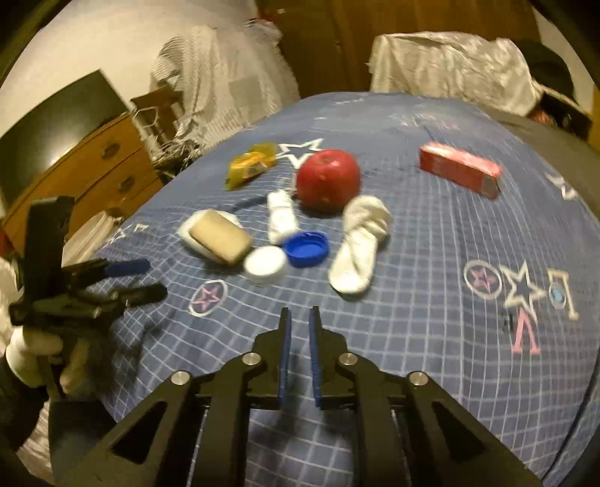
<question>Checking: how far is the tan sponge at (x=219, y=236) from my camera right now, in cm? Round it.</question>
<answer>Approximately 20 cm.</answer>
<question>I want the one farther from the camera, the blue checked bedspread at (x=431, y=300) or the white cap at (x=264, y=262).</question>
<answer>The white cap, it's more distant.</answer>
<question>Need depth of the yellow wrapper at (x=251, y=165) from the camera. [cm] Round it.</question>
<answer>Close to 34 cm.</answer>
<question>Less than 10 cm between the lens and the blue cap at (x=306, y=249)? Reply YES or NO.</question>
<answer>NO</answer>
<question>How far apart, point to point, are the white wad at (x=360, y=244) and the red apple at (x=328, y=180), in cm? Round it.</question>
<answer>They're about 9 cm apart.</answer>
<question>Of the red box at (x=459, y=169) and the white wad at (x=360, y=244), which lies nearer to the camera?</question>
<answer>The closer one is the white wad.</answer>
